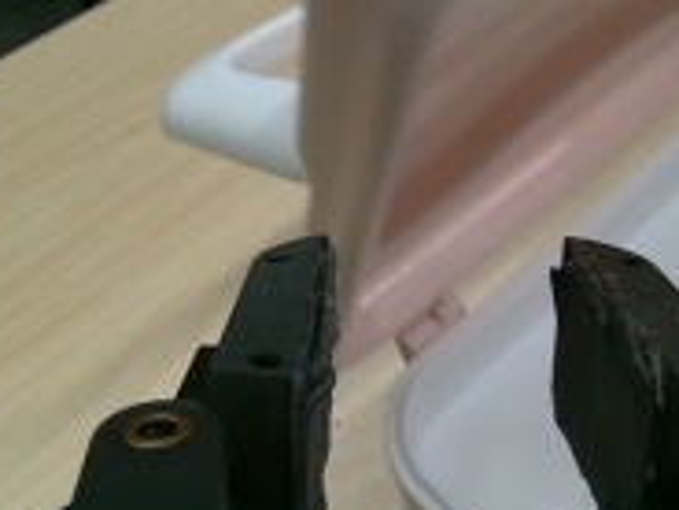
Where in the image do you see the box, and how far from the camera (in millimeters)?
(466,449), 216 millimeters

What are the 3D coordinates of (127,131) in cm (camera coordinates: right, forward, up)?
(-11.8, 45.4, 6.9)

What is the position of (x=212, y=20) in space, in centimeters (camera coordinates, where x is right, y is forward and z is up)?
(-7.9, 50.7, 14.6)

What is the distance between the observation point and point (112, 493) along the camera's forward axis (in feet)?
0.207

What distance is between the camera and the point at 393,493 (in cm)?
31.5

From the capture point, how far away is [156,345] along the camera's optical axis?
1.203 feet

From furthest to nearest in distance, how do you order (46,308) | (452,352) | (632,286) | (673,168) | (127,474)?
(46,308)
(673,168)
(452,352)
(632,286)
(127,474)

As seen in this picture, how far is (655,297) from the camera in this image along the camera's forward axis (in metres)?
0.087

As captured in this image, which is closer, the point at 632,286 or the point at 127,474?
the point at 127,474

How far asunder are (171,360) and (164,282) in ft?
0.144

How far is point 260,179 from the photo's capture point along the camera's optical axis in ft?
1.386

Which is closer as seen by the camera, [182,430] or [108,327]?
[182,430]

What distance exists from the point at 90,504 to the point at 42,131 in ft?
1.427

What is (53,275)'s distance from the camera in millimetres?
397

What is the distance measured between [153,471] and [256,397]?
0.040ft

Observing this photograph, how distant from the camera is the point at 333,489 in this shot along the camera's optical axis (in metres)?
0.318

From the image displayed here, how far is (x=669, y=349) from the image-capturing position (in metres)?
0.076

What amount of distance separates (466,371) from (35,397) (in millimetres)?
218

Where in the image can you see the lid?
[555,27]
